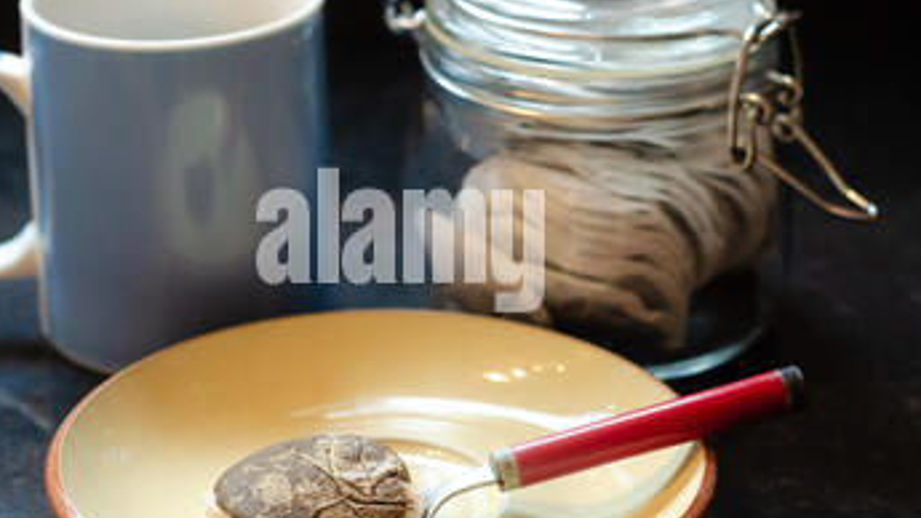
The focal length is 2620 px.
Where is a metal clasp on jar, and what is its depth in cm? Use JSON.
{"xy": [783, 121], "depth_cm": 68.4}
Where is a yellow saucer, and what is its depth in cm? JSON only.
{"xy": [399, 401], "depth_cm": 68.2}
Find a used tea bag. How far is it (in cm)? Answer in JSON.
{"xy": [319, 503], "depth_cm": 61.7}
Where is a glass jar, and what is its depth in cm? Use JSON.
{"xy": [615, 126], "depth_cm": 67.6}
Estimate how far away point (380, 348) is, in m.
0.69
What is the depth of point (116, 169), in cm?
68.2
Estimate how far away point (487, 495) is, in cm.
64.1
